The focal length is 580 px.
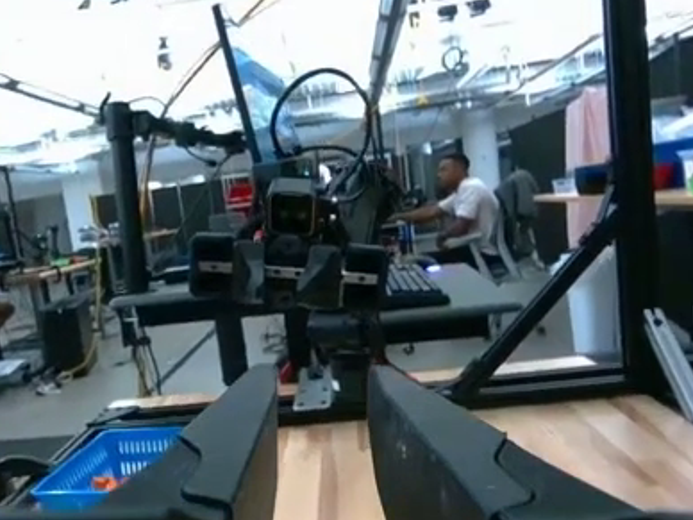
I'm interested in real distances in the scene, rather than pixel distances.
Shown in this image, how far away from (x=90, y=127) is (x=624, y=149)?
492.2 centimetres

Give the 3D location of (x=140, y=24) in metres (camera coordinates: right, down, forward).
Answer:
(-1.520, -1.735, 4.169)

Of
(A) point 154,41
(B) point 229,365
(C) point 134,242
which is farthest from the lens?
(A) point 154,41

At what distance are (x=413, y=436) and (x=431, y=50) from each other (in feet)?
16.847

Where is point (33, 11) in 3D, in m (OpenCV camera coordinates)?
(-2.188, -1.741, 3.859)

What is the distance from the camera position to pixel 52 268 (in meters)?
4.213

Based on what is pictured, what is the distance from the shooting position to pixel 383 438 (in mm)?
95

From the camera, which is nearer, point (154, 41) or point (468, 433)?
point (468, 433)

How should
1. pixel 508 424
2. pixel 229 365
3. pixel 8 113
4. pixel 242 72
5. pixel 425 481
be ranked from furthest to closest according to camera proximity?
1. pixel 8 113
2. pixel 229 365
3. pixel 242 72
4. pixel 508 424
5. pixel 425 481

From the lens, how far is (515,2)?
4.840 metres

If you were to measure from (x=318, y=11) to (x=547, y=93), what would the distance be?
2021 millimetres

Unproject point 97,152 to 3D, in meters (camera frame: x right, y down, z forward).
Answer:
(-2.194, -0.947, 4.904)

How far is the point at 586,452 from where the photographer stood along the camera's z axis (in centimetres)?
61.4

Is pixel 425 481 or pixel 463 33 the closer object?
pixel 425 481

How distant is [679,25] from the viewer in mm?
3748

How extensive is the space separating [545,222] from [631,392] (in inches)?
153.07

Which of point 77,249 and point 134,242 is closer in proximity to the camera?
point 134,242

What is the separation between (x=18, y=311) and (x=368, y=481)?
5.054 meters

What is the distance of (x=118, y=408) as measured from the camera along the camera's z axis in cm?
83.8

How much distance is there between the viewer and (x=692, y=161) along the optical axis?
237.2cm

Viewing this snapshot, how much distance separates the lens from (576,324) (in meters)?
3.526

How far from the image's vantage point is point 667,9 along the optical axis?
3.805m

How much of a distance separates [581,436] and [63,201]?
5158mm
